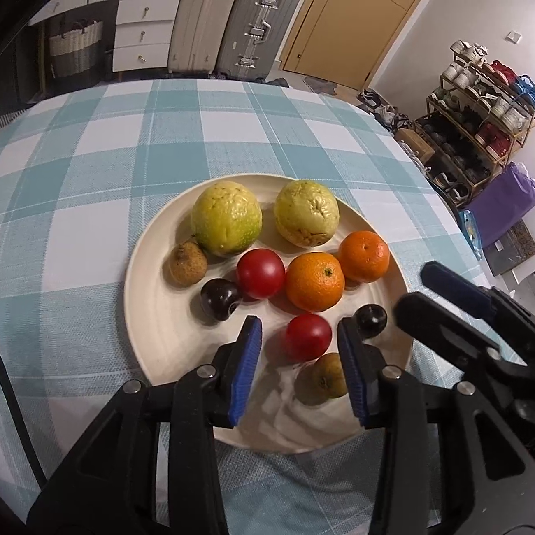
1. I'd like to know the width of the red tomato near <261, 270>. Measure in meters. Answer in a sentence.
The estimated width of the red tomato near <261, 270> is 0.030 meters.
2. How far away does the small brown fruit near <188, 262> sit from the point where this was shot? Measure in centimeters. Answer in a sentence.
The small brown fruit near <188, 262> appears at a camera distance of 13.8 centimeters.
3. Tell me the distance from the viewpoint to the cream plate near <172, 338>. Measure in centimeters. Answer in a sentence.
The z-distance from the camera to the cream plate near <172, 338> is 13.1 centimeters.
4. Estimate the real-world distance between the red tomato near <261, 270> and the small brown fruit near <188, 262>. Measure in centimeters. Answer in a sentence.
Measured point to point, the red tomato near <261, 270> and the small brown fruit near <188, 262> are 4.4 centimeters apart.
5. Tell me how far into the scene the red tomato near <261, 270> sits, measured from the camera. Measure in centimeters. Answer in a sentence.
The z-distance from the camera to the red tomato near <261, 270> is 15.0 centimeters.
